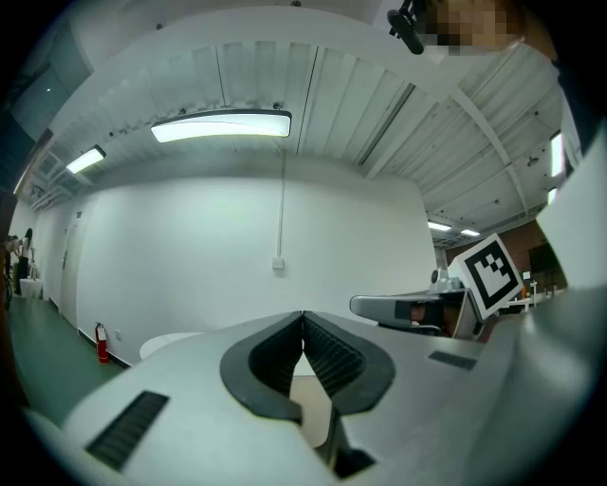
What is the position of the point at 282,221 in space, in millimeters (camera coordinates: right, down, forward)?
(-180, -180, 1230)

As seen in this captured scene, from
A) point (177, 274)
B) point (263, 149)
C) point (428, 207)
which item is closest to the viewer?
point (177, 274)

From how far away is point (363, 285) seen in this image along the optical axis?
1200 mm

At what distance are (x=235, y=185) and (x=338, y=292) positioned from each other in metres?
1.36

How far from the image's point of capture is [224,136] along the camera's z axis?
1176mm

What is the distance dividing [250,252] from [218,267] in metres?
0.29

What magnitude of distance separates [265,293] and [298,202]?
2.782 feet

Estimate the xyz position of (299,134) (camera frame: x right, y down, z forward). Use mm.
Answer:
(-36, -1084, 1236)

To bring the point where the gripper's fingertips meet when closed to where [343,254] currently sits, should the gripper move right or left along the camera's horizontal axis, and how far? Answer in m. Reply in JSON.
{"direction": "right", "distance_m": 0.357}

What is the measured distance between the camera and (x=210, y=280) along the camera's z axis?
1004 mm

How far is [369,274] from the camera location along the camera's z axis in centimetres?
123.5

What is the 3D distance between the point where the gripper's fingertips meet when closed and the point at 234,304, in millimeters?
1114

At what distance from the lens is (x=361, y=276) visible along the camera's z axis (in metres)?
1.22

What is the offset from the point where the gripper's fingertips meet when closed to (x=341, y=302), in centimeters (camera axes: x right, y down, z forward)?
(32.1, 45.4, 101.8)

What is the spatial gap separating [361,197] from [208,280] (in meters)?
1.67

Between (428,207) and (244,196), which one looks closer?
(244,196)

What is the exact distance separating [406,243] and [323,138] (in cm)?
145.4

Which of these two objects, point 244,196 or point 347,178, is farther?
point 347,178

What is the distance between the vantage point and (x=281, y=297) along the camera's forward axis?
1064 mm

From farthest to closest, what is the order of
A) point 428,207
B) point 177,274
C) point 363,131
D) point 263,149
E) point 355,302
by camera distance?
point 428,207 → point 263,149 → point 363,131 → point 177,274 → point 355,302

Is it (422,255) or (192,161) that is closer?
(192,161)

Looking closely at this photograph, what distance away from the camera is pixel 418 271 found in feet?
4.43

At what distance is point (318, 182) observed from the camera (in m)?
1.41

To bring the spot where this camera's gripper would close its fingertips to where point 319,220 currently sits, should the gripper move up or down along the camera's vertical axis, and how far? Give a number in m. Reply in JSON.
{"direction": "up", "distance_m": 0.250}

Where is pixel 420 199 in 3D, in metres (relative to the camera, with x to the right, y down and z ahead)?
(1.692, -0.610, 1.670)

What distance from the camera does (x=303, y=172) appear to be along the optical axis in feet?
4.65

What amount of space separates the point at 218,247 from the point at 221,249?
0.103 ft
